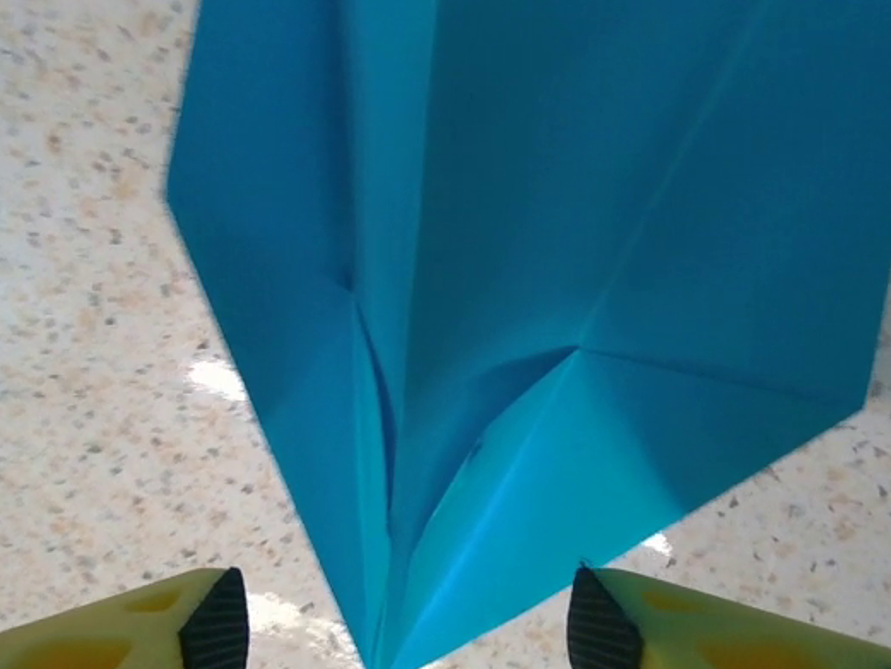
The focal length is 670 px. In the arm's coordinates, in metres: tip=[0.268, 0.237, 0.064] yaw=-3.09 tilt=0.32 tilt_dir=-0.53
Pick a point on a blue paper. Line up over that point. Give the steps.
Blue paper: at (655, 269)
Where the gripper would land: (464, 467)
Gap right in the image ≈ 0.033 m
Gap up in the image ≈ 0.040 m
Image right, in the arm's axes = (cos(yaw), sin(yaw)) = (cos(-3.09), sin(-3.09)) = (-0.999, -0.052)
Image up, in the arm's axes = (-sin(yaw), cos(yaw)) = (0.052, -0.999)
Move = gap right * image right + gap up * image up = 0.033 * (-0.999, -0.052) + 0.040 * (0.052, -0.999) = (-0.031, -0.042) m
New position = tip + move = (0.268, 0.237) + (-0.031, -0.042) = (0.237, 0.195) m
Distance to move = sqrt((-0.031)^2 + (-0.042)^2) = 0.052 m
Lined up already (within 0.02 m)? 0.052 >= 0.02, so no
